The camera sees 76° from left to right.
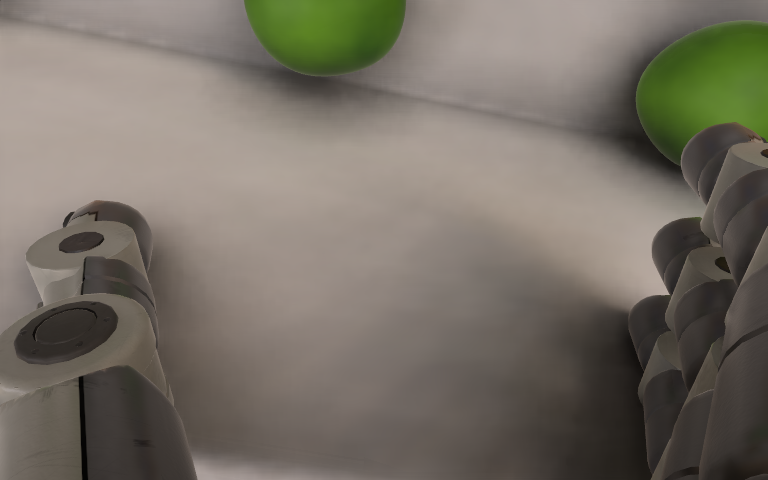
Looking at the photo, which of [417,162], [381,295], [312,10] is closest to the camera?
[381,295]

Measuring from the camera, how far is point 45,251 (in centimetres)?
12.6

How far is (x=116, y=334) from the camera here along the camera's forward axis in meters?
0.10

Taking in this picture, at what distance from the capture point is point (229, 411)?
12.9cm

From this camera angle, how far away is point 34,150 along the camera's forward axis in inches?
8.08

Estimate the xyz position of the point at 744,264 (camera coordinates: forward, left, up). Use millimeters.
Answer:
(94, -69, -5)

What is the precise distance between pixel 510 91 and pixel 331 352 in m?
0.24

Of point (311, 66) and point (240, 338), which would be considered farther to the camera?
point (311, 66)

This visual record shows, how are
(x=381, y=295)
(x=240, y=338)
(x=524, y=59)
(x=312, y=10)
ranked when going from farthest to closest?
(x=524, y=59) > (x=312, y=10) > (x=381, y=295) > (x=240, y=338)

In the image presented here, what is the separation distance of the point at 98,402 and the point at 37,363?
1.8 centimetres

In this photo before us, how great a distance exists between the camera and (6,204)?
17.6 centimetres

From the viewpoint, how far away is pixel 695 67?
0.26 meters

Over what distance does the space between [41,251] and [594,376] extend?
167 millimetres

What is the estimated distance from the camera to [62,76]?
26.3 cm

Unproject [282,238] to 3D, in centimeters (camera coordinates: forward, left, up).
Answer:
(18.8, 3.9, 0.1)

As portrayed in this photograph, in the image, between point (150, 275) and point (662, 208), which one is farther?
point (662, 208)

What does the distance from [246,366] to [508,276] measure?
107 mm

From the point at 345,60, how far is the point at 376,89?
0.07 m

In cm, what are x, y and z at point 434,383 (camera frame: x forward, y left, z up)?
(14.7, -1.5, -4.3)

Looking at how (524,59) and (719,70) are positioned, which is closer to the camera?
(719,70)

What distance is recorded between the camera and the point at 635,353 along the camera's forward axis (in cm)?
17.3

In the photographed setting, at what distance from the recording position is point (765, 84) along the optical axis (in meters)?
0.24

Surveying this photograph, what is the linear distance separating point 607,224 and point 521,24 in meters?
0.14
